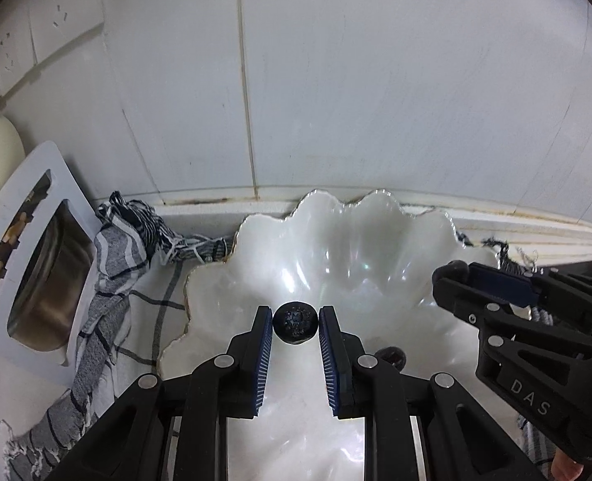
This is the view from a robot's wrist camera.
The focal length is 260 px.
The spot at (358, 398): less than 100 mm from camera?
Yep
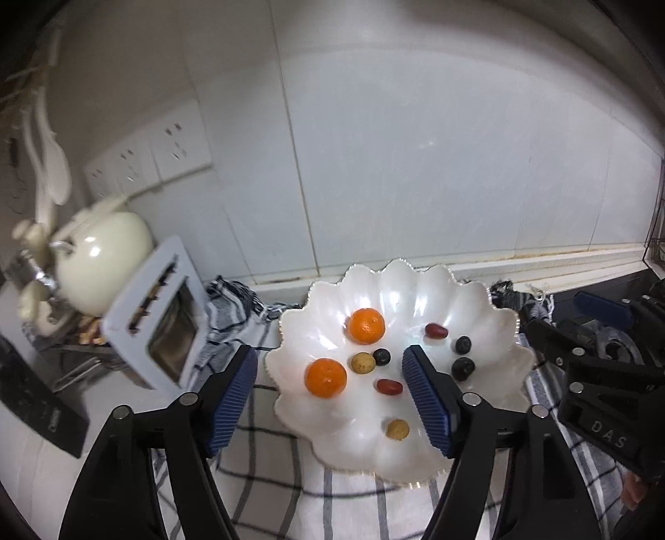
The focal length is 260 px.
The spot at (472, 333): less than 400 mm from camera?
Yep
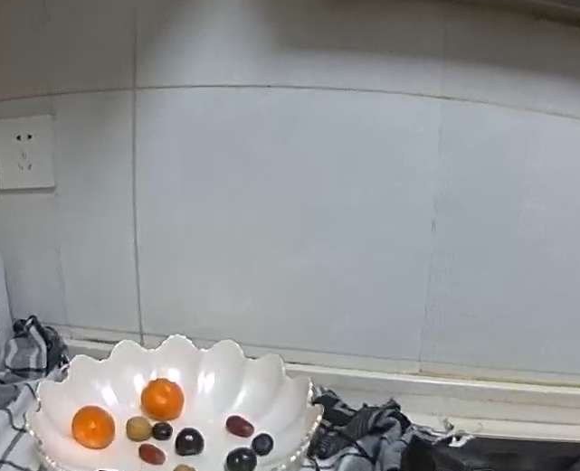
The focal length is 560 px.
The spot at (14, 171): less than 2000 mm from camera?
Yep
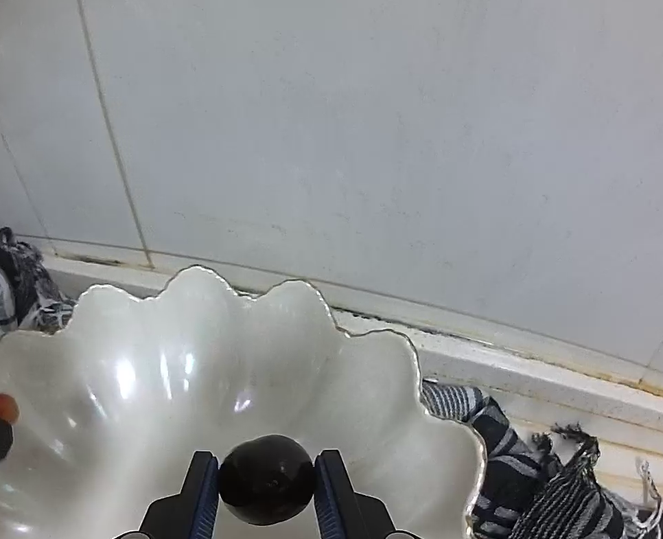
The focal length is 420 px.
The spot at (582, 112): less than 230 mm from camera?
Yep
